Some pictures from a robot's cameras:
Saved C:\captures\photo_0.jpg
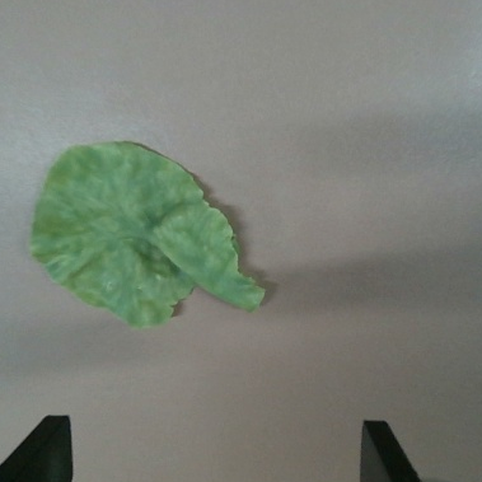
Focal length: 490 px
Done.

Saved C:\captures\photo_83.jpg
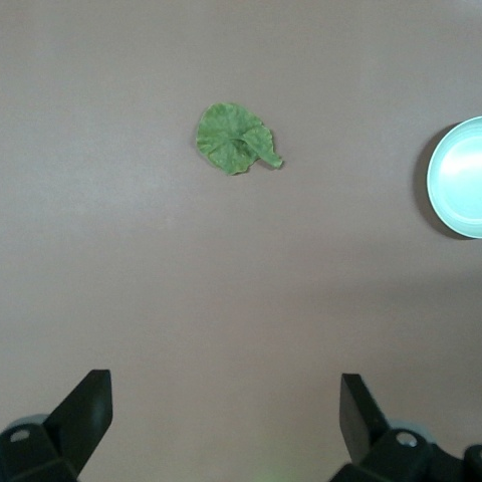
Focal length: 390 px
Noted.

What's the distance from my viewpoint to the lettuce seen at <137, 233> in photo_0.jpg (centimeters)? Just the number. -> 30.0
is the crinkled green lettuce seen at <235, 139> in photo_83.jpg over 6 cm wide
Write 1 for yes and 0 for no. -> 1
